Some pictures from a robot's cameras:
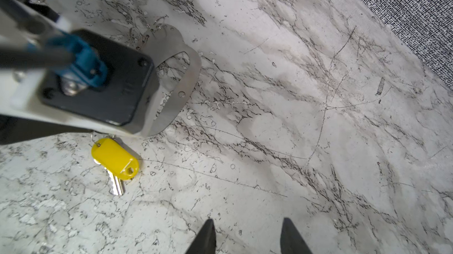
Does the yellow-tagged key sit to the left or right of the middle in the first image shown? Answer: left
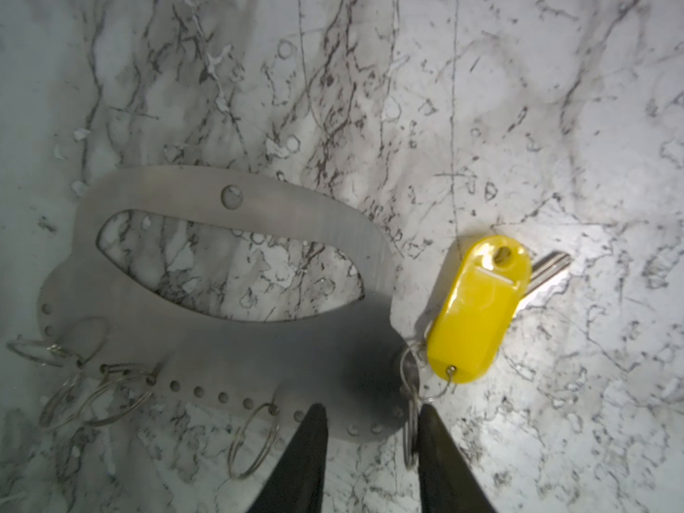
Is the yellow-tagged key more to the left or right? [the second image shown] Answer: right
